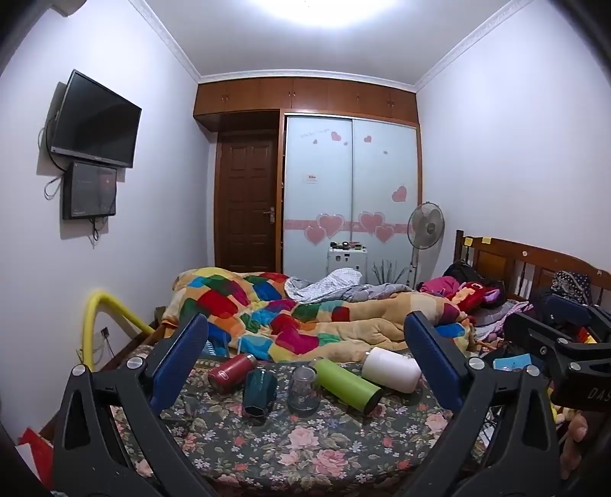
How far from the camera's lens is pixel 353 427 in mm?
350

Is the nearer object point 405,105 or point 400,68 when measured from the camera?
point 400,68

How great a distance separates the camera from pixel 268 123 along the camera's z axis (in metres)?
2.55

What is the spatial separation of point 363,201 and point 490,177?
1.33m

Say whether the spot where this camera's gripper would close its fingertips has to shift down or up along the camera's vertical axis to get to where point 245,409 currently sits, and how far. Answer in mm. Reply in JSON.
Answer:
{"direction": "down", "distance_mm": 274}

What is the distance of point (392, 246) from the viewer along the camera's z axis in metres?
2.40

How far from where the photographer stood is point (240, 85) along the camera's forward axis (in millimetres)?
2081

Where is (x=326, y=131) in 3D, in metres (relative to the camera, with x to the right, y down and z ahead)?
(0.210, -1.189, 2.239)

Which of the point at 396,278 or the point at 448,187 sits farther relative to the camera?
the point at 396,278

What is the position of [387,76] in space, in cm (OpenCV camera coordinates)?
(90.2, -187.3, 198.0)

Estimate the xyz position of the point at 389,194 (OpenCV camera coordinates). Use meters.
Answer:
(0.880, -0.542, 2.338)

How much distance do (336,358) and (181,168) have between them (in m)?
2.24

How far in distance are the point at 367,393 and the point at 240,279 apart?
0.94 meters

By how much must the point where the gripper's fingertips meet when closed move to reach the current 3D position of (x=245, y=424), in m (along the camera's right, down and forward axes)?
(-0.120, 0.317, 0.224)

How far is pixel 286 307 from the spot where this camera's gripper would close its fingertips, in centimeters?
96.2

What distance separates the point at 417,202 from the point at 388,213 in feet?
1.25

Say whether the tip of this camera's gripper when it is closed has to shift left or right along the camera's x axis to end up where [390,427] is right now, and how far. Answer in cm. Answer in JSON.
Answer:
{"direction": "right", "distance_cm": 16.5}

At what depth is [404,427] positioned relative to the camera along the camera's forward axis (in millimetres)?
328

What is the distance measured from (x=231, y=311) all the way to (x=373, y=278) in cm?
183.3

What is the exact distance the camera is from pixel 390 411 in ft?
1.25

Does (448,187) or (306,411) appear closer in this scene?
(306,411)

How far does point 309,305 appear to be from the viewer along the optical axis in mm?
1075

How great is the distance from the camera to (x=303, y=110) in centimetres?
215.2

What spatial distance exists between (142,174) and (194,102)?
50.27 inches

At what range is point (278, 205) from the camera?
231.3 cm

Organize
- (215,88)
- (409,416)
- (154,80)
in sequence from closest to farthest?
(409,416), (154,80), (215,88)

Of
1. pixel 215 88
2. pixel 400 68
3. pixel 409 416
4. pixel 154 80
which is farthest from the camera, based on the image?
pixel 215 88
